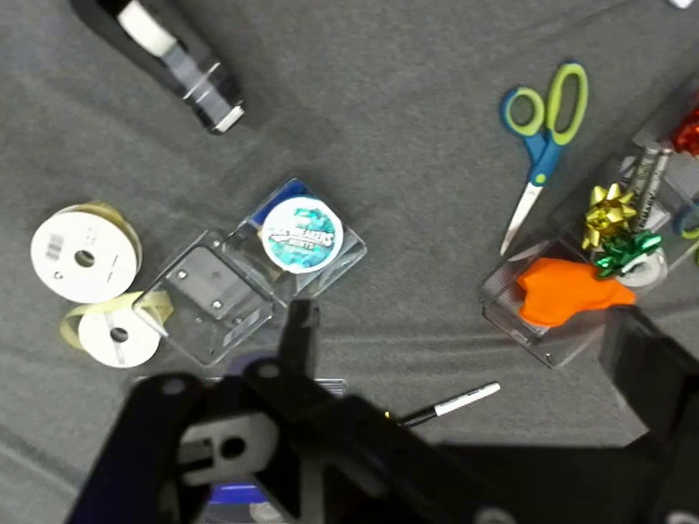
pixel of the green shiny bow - (629, 250)
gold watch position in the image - Can't see any gold watch.
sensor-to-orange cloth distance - 55cm.
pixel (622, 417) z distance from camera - 71cm.
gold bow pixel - (609, 212)
